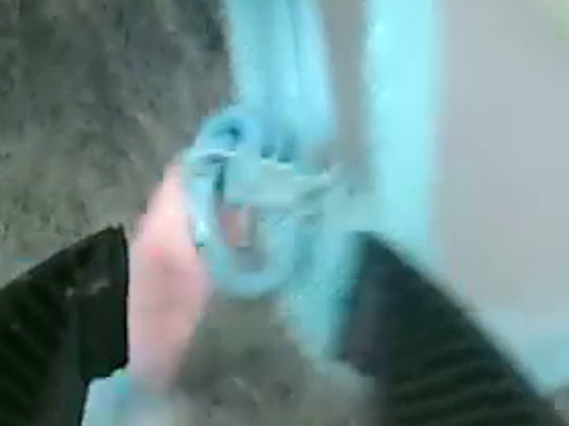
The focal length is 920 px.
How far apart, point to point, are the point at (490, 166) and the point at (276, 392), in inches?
roughly 3.1 in
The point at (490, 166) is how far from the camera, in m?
roughly 0.240 m
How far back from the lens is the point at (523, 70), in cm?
roughly 23.7 cm
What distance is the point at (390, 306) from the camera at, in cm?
roughly 11.7 cm
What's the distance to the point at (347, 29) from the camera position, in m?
roughly 0.238 m
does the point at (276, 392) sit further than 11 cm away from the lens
yep
